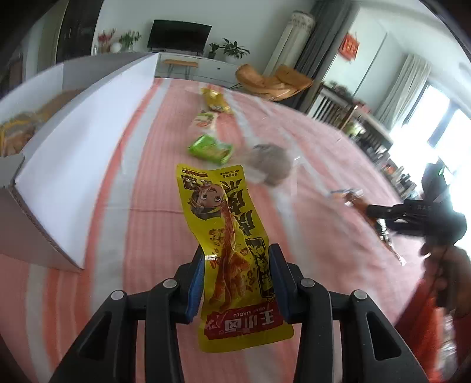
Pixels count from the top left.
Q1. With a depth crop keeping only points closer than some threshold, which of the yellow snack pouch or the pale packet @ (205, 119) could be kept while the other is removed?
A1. the yellow snack pouch

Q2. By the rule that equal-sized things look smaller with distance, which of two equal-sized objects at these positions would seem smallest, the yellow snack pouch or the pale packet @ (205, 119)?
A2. the pale packet

